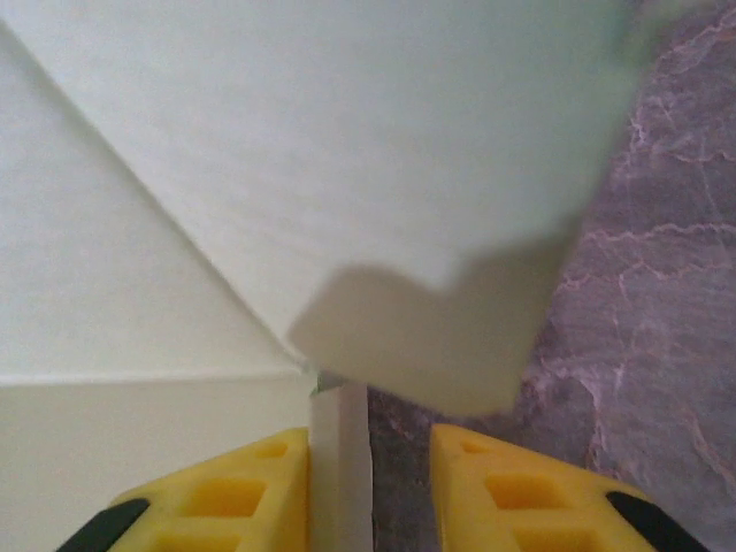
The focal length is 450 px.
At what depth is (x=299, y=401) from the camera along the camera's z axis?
0.124 metres

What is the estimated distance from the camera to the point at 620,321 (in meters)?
0.107

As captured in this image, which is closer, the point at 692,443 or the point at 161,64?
the point at 692,443

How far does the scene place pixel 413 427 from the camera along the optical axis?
0.387 feet

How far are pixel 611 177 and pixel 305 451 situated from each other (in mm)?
94

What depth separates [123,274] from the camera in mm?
141

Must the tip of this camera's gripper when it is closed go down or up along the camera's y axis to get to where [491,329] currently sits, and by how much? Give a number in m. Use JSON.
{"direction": "up", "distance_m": 0.021}

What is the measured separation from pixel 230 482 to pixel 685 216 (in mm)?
112

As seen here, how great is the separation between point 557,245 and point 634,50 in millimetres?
52

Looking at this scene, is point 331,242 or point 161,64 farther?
point 161,64

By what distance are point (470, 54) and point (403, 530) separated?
0.126 m

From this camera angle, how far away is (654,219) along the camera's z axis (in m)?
0.106

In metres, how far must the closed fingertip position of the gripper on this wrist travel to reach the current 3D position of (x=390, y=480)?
0.032

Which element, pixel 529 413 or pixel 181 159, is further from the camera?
pixel 181 159

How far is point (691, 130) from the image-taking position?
10.5cm

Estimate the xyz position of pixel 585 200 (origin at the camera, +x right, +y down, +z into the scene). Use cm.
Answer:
(5.2, -1.8, 11.0)

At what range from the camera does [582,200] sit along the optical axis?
110mm

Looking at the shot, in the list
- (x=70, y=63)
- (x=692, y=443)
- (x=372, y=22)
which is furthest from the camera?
(x=70, y=63)

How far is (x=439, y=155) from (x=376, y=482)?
0.289 feet

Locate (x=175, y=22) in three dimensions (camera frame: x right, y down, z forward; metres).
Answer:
(-0.064, -0.081, 0.144)

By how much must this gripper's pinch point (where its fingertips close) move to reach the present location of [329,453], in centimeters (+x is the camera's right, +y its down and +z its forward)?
(-0.8, -0.2, -1.2)

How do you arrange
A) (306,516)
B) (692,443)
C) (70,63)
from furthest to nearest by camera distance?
(70,63), (692,443), (306,516)

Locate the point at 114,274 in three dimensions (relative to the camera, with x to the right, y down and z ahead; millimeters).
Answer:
(-82, 1, 142)

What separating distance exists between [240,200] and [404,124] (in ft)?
0.170

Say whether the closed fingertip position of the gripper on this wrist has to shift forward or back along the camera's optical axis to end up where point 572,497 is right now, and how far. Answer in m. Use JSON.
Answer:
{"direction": "back", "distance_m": 0.031}

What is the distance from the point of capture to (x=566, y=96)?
111mm

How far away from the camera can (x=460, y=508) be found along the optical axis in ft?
0.213
